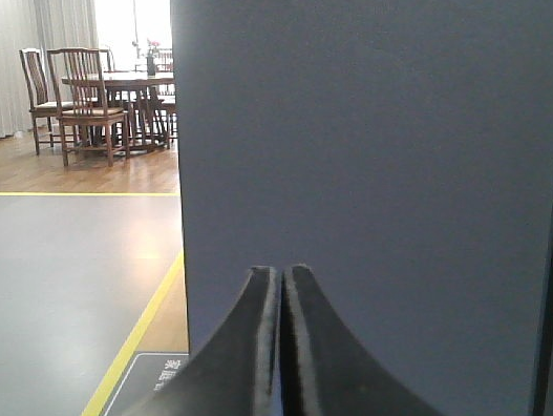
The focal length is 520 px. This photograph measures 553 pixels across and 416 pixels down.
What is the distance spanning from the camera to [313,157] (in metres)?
0.503

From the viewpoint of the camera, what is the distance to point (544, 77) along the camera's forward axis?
461 mm

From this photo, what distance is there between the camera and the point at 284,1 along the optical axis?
458mm

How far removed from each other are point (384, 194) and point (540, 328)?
22.4 centimetres

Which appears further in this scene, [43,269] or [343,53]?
[43,269]

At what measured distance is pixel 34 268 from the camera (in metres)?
2.604

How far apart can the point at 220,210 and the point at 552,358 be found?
393mm

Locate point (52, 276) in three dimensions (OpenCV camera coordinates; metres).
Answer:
(-1.060, 0.325, 2.504)

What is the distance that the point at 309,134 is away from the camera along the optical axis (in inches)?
19.52

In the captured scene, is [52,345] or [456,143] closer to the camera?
[456,143]

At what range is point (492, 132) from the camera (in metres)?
0.483

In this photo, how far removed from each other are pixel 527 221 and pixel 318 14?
28.6cm

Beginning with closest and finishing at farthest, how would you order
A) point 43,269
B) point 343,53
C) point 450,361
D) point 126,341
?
point 343,53 → point 450,361 → point 126,341 → point 43,269

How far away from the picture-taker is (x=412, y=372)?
574 millimetres

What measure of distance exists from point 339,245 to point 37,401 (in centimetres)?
148.3

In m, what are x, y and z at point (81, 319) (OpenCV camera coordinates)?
(-0.777, 0.444, 2.113)

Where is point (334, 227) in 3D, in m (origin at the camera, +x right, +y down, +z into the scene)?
(0.059, 0.020, 0.525)

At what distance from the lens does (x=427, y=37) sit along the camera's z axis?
1.503 feet

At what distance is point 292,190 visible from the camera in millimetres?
515

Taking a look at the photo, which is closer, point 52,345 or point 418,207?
point 418,207

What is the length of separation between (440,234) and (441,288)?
0.060 m

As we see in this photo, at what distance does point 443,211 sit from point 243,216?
0.653 ft

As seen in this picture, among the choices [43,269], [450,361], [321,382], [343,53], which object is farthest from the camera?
[43,269]
